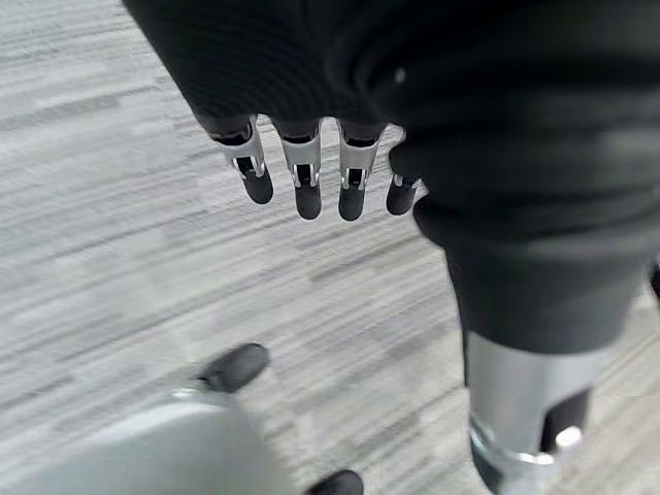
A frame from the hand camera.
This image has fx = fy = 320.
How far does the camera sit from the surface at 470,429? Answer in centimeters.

about 8.5 centimeters

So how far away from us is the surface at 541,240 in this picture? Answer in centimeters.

about 4.9 centimeters

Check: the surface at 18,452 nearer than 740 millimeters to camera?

yes

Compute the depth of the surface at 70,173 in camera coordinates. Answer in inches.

about 21.1 inches

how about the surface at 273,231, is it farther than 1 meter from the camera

no

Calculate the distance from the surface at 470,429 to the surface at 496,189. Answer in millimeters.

about 66 millimeters

